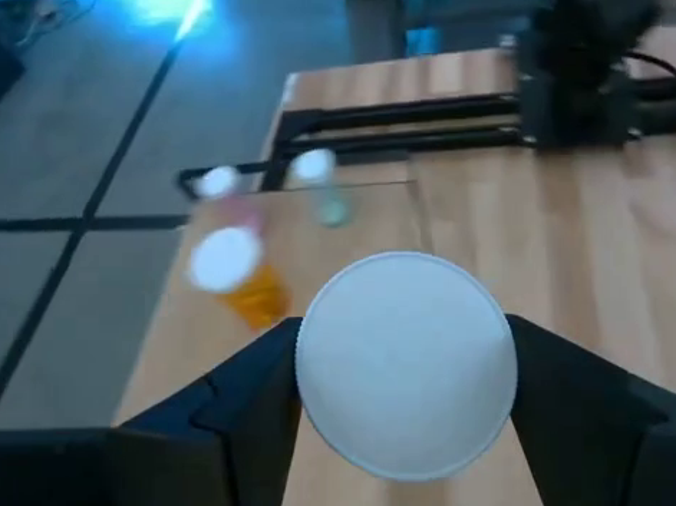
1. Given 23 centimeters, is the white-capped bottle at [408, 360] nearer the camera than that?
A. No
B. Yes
B. Yes
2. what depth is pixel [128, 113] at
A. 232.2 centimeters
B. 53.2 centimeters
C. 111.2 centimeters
A. 232.2 centimeters
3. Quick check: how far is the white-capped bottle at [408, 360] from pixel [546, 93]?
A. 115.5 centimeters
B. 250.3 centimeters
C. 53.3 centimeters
C. 53.3 centimeters
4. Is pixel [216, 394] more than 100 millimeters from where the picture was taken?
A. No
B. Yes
A. No
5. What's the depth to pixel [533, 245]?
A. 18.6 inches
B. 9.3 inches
A. 18.6 inches
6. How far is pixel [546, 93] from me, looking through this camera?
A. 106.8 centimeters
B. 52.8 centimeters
B. 52.8 centimeters
